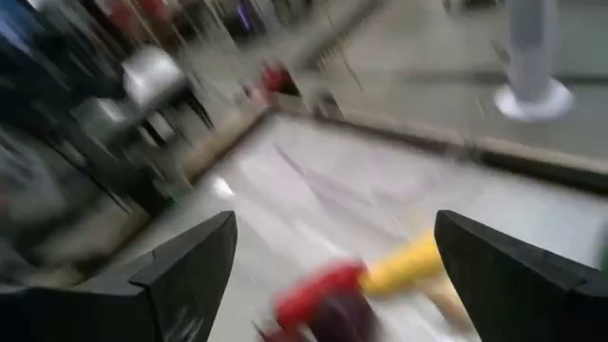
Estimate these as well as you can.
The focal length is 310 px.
<question>What distance is there between the spot at pixel (180, 214) and the spot at pixel (46, 75)? (in millimeters)</question>
<answer>around 343 millimeters</answer>
<question>What depth would a depth sensor at the camera report for the spot at pixel (511, 181)? (in millimeters)</question>
<answer>around 372 millimeters</answer>
<question>Distance, the spot at pixel (511, 181) to the spot at pixel (317, 268)? (in millimeters)</question>
<answer>around 265 millimeters</answer>
<question>Give me the range from the camera to the spot at pixel (219, 185). (in millimeters)</question>
<answer>around 654 millimeters</answer>
<question>The spot at pixel (317, 268) is how far from the camera? (in millimeters)</question>
<answer>around 409 millimeters</answer>
<question>Figure out whether the spot at pixel (374, 105) or the spot at pixel (46, 75) is nearer the camera.</question>
<answer>the spot at pixel (46, 75)</answer>
